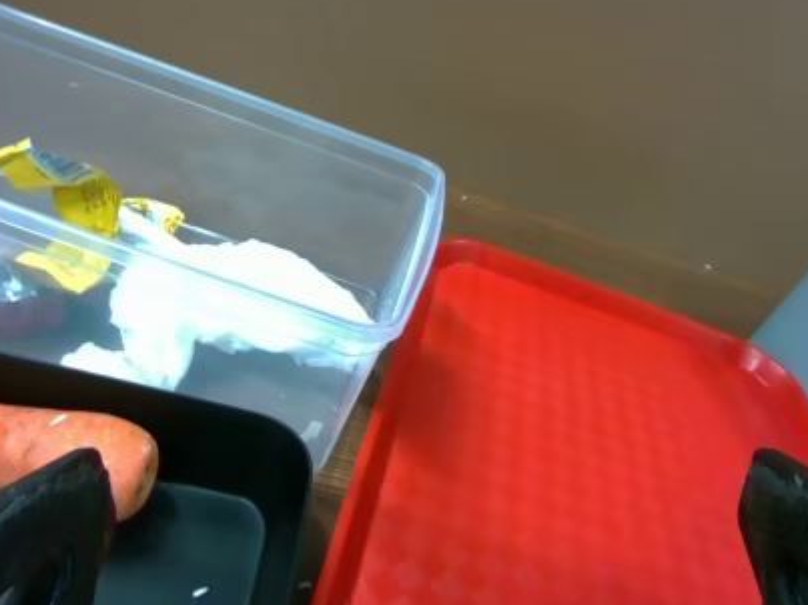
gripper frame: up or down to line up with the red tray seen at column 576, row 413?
down

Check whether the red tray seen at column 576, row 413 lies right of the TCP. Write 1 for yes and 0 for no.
1

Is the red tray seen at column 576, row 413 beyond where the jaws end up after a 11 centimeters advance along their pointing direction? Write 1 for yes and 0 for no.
1

